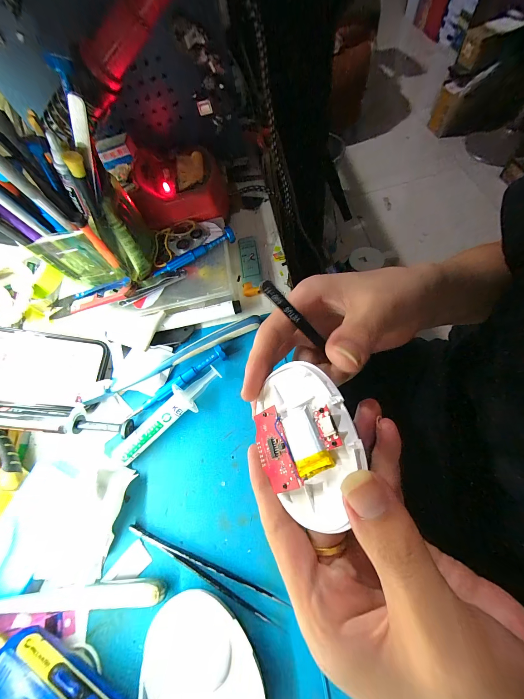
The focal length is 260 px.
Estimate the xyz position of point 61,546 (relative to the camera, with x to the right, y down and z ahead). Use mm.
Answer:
(-161, 158, 207)

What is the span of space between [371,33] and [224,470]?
2532 millimetres

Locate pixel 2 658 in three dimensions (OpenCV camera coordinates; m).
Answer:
(-0.165, 0.196, 0.164)

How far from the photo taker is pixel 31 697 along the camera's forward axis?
153 mm

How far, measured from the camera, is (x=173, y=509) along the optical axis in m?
0.211

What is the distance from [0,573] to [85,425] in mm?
116

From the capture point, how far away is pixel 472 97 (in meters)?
1.488

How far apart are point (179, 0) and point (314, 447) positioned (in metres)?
0.341

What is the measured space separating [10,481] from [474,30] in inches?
94.29

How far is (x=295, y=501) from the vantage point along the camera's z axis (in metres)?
0.135

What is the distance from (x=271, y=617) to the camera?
17.4 cm

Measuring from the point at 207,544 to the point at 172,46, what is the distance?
427 mm

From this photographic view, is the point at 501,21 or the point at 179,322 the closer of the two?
the point at 179,322

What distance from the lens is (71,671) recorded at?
164mm

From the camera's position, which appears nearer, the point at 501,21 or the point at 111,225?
the point at 111,225

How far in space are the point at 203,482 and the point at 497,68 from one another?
2345mm

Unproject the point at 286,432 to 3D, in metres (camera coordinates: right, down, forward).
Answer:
(0.013, 0.044, 0.136)

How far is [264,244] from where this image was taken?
30.8 centimetres

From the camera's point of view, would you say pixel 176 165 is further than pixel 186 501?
Yes

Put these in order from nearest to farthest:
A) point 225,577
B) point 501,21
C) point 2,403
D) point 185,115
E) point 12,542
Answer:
point 225,577 → point 12,542 → point 2,403 → point 185,115 → point 501,21

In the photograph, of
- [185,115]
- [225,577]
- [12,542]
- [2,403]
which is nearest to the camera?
[225,577]

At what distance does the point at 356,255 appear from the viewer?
3.213ft

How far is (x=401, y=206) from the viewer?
4.977 ft
